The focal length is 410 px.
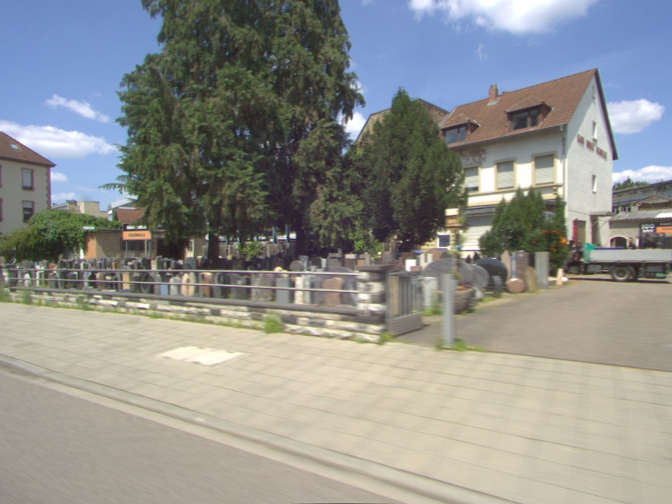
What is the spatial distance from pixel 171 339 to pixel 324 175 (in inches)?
472

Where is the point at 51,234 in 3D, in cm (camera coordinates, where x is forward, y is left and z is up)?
(3246, 2219, 129)

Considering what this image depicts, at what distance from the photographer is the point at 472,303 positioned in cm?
997

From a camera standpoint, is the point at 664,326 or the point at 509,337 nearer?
the point at 509,337

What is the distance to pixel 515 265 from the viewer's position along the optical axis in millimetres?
14131

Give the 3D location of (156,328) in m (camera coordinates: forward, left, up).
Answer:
(7.91, 3.44, -1.41)

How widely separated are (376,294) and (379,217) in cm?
1235

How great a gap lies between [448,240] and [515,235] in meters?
15.9

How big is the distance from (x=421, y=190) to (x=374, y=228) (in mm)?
3003

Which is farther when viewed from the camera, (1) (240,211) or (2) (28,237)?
(2) (28,237)

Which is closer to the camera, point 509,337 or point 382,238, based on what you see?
point 509,337

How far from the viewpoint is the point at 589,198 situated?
26.0 metres

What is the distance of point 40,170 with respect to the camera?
45637 mm

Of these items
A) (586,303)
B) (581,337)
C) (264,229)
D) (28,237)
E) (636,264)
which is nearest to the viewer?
(581,337)

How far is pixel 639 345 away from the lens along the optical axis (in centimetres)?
567

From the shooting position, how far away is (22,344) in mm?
6987

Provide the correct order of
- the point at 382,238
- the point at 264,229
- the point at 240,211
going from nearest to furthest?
1. the point at 240,211
2. the point at 264,229
3. the point at 382,238

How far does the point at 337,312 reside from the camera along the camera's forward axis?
664 centimetres

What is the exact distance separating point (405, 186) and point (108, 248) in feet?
86.1

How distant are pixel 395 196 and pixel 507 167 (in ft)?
37.5

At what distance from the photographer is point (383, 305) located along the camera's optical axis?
21.0 ft

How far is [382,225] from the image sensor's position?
18.3 m

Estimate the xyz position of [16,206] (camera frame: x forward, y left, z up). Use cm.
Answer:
(4357, 3339, 458)
